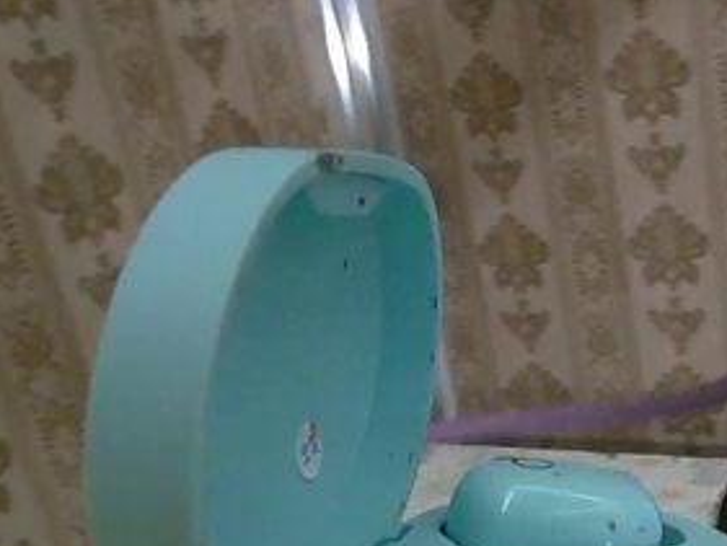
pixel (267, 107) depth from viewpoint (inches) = 33
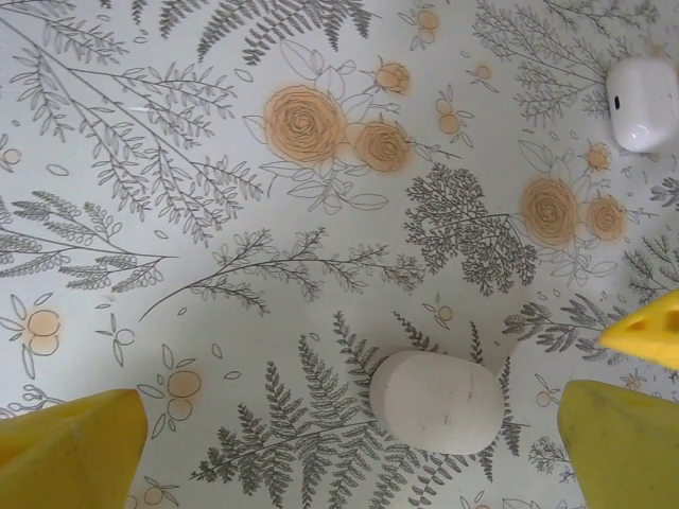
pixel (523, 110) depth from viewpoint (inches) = 10
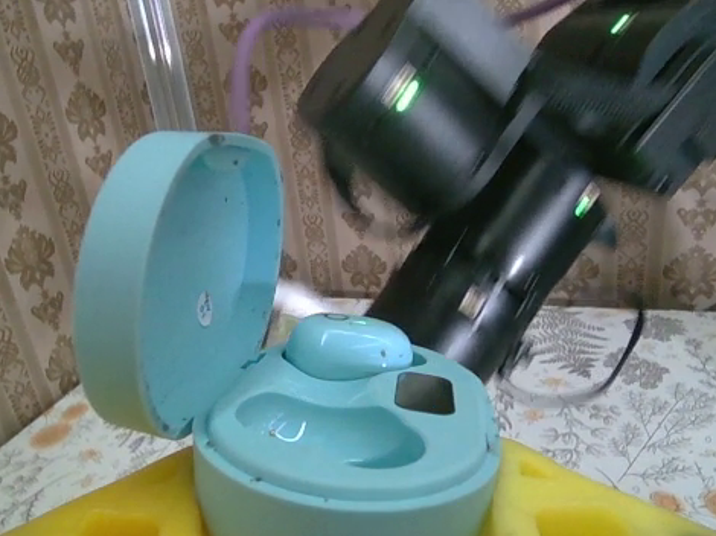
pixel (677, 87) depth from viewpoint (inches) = 8
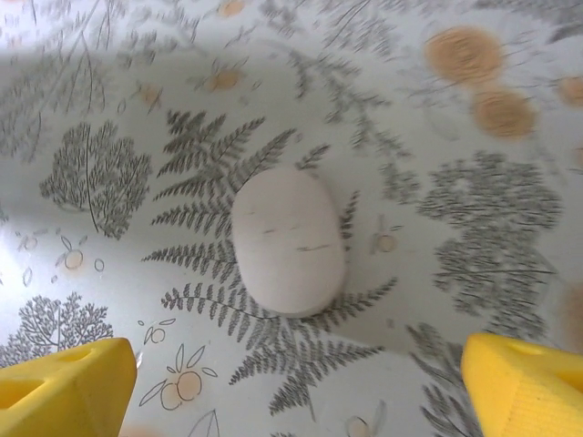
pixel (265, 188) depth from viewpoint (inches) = 6
